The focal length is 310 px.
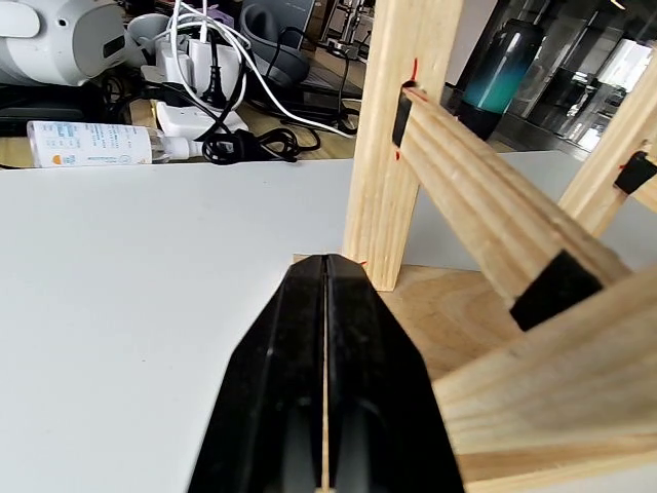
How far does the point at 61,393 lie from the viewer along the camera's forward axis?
148 millimetres

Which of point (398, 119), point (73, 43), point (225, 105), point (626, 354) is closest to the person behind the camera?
point (626, 354)

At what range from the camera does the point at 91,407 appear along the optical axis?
0.485 ft

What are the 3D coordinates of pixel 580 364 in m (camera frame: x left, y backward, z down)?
(-0.056, -0.068, 0.024)

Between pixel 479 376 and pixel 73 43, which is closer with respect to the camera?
pixel 479 376

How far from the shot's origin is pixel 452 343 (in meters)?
0.203

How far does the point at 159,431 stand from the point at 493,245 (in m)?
0.165

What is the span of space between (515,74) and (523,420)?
69.0 centimetres

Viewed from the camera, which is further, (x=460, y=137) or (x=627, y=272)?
(x=460, y=137)

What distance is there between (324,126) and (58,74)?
35.5cm

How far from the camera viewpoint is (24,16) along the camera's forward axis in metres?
0.255

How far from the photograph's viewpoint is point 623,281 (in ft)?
0.200

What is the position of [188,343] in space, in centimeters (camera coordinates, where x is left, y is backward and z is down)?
(8.2, -18.5, 5.1)

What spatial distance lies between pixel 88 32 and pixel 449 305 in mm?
421

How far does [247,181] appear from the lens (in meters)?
0.343

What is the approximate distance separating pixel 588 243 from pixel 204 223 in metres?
0.260

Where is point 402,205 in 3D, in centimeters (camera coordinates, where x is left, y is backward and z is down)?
(-4.6, -18.9, -3.1)

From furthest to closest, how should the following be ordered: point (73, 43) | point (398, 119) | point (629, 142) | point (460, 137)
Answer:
point (73, 43) → point (629, 142) → point (398, 119) → point (460, 137)

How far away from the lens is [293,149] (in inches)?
16.25

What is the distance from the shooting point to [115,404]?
0.497ft

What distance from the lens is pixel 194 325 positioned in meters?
0.194

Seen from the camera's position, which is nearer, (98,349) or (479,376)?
(479,376)

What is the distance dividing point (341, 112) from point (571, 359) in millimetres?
601
